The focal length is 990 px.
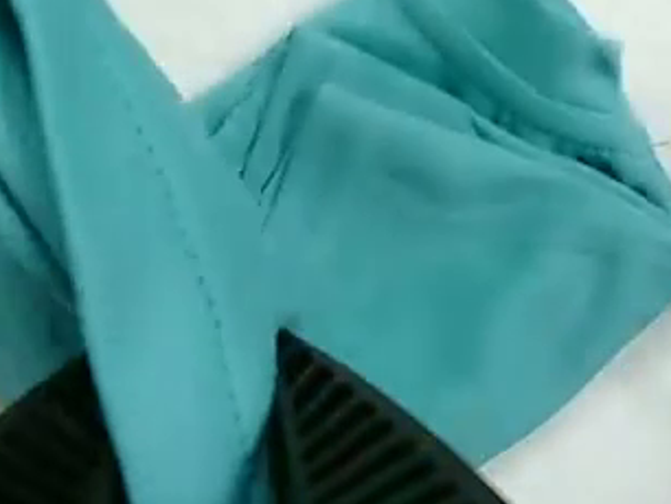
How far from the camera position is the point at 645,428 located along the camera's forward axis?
0.26 metres

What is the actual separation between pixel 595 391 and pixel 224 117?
0.12 metres

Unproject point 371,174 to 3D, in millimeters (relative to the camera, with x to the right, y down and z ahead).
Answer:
(9, -19, 241)

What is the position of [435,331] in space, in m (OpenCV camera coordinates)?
(0.024, 0.019, 0.242)

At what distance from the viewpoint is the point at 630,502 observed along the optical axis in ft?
0.85

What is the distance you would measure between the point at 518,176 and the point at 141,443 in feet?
0.48

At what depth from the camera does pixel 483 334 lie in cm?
24.1

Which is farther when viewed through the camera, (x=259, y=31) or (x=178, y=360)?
(x=259, y=31)

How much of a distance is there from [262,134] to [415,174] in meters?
0.04

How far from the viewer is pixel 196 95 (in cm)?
26.5

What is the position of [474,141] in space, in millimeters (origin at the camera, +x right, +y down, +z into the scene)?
(33, -26, 237)

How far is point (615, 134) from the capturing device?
0.24m

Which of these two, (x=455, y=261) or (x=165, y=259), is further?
(x=455, y=261)

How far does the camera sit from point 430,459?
10.6 cm

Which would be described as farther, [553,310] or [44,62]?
[553,310]

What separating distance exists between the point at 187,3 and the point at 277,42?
3.0 cm

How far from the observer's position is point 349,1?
0.25 m

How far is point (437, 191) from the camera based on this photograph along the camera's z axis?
0.24 metres

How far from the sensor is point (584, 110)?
23.7cm

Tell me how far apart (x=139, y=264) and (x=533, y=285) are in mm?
144
